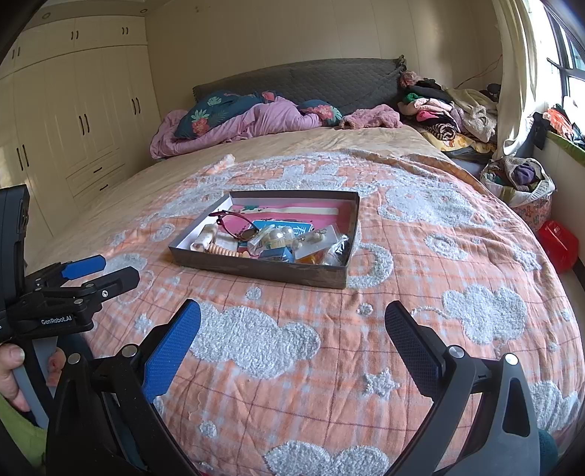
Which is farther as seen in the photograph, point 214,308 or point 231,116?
point 231,116

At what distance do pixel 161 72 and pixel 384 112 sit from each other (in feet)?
8.871

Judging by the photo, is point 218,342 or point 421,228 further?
point 421,228

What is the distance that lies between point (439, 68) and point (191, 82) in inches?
106.26

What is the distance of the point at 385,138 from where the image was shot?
103.7cm

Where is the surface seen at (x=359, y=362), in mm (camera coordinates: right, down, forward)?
(68, 127, 202)

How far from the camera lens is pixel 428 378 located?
6.0 centimetres

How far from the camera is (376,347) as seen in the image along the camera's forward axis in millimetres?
210

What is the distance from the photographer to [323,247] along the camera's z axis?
309 mm

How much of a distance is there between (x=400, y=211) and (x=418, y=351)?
0.401 meters

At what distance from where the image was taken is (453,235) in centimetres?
33.9

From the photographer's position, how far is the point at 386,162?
68.6cm

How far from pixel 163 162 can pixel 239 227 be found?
138.7 cm

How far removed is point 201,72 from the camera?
1960 mm

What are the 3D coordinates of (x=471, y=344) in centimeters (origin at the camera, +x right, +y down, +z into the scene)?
(20.3, 12.0, 17.9)

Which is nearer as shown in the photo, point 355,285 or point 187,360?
point 187,360

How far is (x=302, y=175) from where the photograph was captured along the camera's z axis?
662 mm
